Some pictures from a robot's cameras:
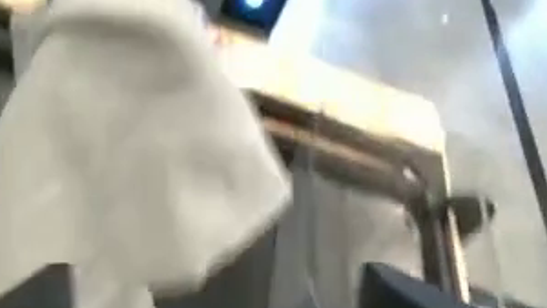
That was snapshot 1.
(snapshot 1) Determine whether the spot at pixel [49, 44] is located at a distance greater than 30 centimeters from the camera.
No
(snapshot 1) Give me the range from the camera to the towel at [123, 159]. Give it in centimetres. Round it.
Approx. 19 centimeters
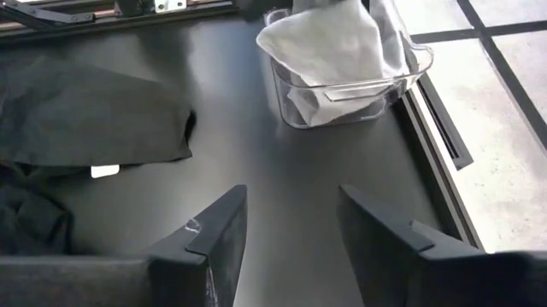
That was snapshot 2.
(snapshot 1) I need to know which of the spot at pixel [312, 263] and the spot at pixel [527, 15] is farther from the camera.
The spot at pixel [527, 15]
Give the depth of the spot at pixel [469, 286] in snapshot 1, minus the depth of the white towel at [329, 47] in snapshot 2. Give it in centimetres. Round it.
29 centimeters
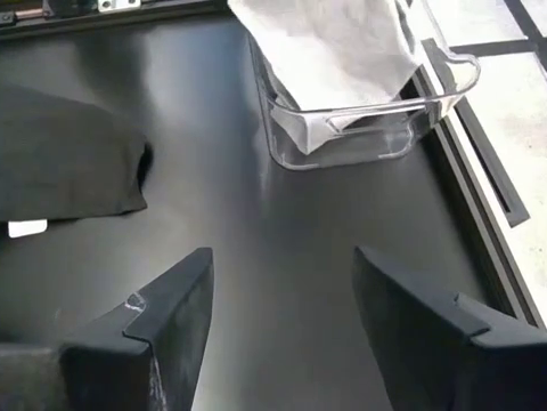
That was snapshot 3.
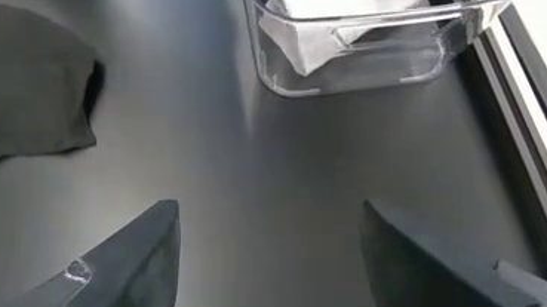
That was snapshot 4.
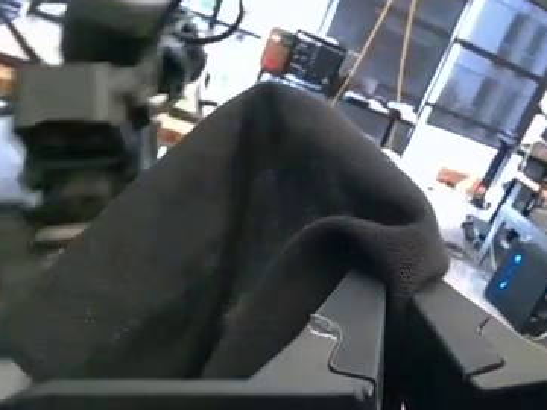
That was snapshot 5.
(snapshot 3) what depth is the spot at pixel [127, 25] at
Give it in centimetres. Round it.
Approx. 44 centimeters
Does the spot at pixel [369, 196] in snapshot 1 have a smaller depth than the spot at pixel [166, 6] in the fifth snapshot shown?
No
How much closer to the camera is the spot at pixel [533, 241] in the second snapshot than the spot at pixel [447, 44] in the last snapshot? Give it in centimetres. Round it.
367 centimeters
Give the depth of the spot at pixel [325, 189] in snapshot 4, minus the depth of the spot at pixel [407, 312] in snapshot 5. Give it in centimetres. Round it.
26 centimeters
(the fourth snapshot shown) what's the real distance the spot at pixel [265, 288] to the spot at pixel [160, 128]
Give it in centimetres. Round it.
Approx. 14 centimeters
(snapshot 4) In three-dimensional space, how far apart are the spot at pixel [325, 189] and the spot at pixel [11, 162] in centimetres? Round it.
Approx. 22 centimeters
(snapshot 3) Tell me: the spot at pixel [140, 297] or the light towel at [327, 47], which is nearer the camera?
The spot at pixel [140, 297]
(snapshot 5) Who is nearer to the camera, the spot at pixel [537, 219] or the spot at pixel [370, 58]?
The spot at pixel [537, 219]
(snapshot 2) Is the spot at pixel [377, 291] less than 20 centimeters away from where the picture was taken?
Yes
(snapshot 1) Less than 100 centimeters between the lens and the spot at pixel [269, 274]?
Yes
